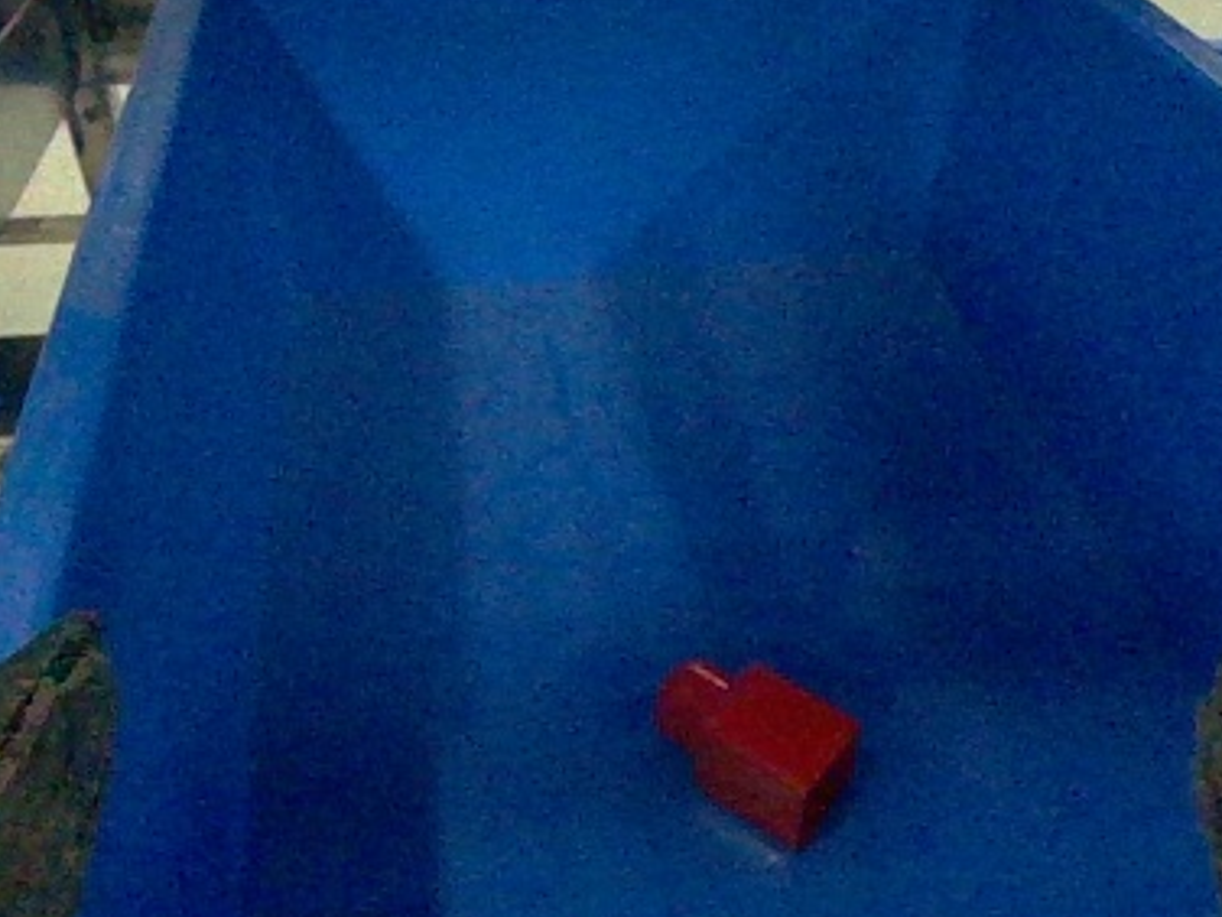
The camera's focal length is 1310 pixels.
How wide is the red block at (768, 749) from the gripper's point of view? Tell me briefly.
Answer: It's about 5.9 cm across.
